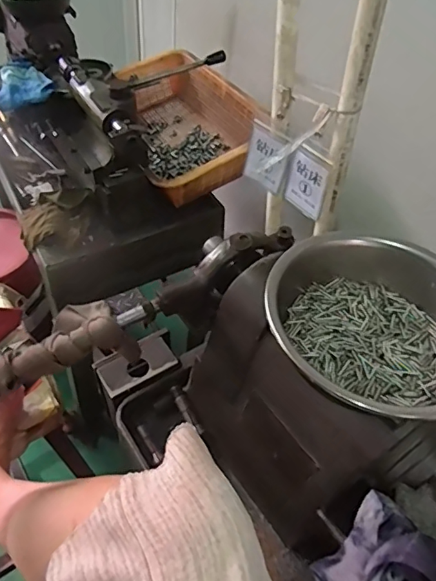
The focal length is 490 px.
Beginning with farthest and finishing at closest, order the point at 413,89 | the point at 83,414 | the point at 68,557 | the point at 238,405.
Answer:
1. the point at 83,414
2. the point at 413,89
3. the point at 238,405
4. the point at 68,557

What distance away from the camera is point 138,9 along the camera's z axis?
4.827 feet

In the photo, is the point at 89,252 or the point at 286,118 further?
the point at 89,252

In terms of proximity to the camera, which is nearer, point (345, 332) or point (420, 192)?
point (345, 332)

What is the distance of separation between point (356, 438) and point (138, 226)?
0.593 metres

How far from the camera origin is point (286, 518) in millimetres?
607

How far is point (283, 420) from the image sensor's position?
0.543 meters

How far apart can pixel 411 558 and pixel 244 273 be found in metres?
0.274

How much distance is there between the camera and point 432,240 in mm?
879

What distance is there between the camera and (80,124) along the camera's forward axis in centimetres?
92.6

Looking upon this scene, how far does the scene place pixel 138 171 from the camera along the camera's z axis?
874 millimetres

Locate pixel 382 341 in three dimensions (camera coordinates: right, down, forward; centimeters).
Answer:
(14.3, 4.4, 47.6)

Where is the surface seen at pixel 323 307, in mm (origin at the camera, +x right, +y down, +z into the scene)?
(96, 14, 490)

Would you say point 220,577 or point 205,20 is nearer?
point 220,577

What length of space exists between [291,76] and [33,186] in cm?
63.9

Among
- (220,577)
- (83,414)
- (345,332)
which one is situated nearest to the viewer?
(220,577)

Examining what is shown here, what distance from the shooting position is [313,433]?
0.518 m

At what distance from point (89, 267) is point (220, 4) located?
757 mm

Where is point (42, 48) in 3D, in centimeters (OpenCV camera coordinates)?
(-36.2, -50.1, 94.6)

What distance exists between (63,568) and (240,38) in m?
1.167

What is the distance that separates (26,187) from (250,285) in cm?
67.7

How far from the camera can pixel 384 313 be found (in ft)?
1.615

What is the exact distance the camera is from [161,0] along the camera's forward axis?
136.7 centimetres
